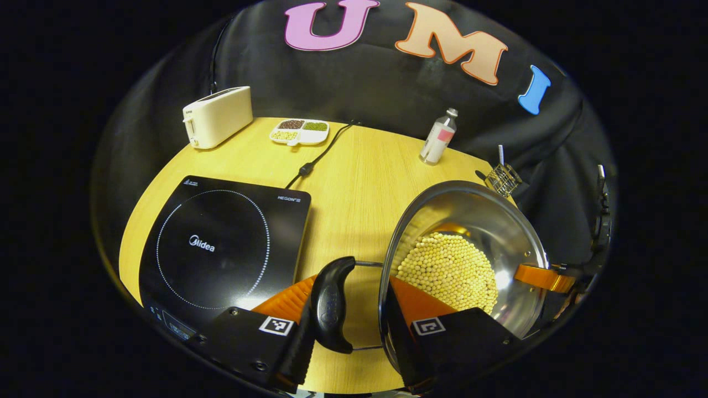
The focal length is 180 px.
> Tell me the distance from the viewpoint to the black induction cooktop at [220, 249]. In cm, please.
16.0 cm
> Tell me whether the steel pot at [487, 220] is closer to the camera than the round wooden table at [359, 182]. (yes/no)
yes
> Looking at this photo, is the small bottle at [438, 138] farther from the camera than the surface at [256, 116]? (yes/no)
no
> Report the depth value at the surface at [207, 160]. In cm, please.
33.8 cm
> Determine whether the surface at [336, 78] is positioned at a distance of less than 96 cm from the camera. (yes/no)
yes
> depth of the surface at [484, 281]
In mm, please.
174 mm
